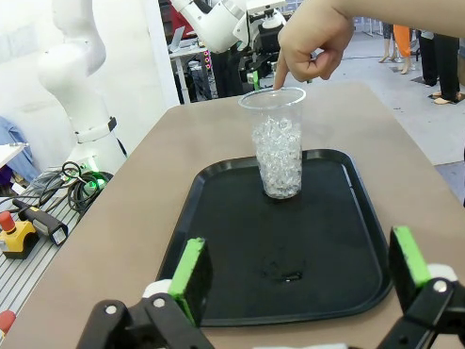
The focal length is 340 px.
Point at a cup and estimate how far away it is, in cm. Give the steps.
Location: (280, 141)
Endpoints: (272, 89), (272, 197)
Size in pixels = 197 - 89 = 108 px
Actual size ≈ 15.0 cm
Depth = focal length · actual size / size in pixels = 340 · 15.0 / 108 = 47.2 cm
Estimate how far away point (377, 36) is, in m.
6.064
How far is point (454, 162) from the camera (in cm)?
208.1
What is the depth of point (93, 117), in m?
0.815
